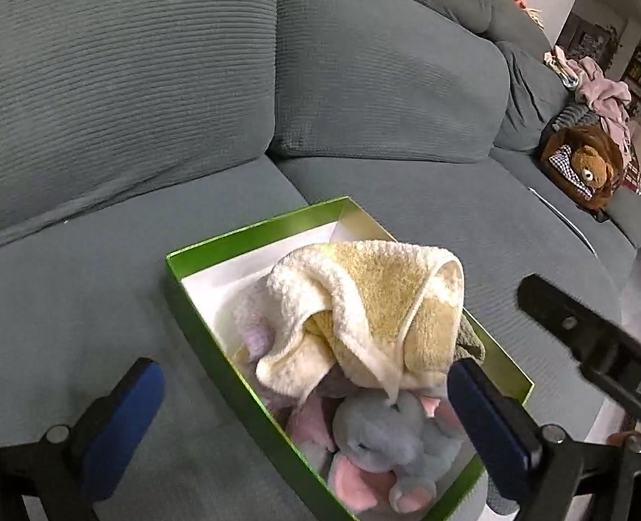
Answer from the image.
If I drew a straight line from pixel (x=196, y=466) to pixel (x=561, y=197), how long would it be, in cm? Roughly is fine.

109 cm

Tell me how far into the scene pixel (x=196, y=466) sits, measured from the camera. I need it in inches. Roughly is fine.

8 in

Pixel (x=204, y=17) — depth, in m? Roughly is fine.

0.28 m

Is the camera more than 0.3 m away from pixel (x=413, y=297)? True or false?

false

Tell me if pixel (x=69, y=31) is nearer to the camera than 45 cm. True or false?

true

